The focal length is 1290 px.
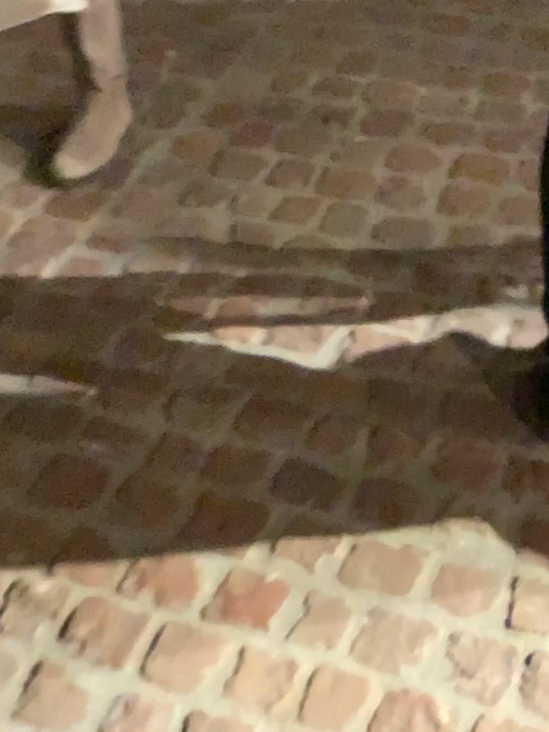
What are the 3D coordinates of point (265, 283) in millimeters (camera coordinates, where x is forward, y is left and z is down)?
(2155, 14, -135)

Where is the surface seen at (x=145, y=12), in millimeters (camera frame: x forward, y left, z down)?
(2921, 282, -771)

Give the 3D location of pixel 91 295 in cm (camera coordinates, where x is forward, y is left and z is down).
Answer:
(216, 30, -11)

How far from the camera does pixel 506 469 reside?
5.83ft

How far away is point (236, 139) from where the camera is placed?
251 centimetres

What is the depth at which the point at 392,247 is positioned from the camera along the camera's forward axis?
2.21 meters

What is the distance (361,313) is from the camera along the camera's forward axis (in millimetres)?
2075

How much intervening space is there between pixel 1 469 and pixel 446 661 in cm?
70

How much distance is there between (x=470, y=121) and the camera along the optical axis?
2509 millimetres

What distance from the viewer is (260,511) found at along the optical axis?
1.75 metres

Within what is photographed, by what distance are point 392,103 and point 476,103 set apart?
16 centimetres

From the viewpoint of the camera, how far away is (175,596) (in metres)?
1.64

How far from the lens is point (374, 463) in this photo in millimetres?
1805

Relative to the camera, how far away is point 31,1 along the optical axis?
1.90 metres
